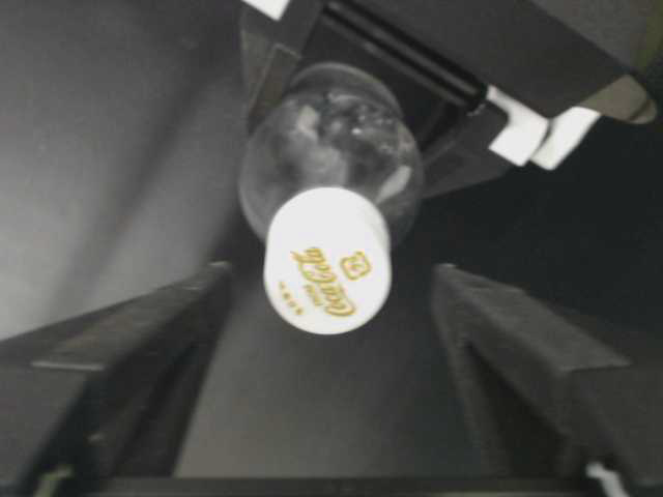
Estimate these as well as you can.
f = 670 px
The span of the small round white bottle cap from edge to edge is 30 millimetres.
The small round white bottle cap has a depth from the camera of 162 millimetres.
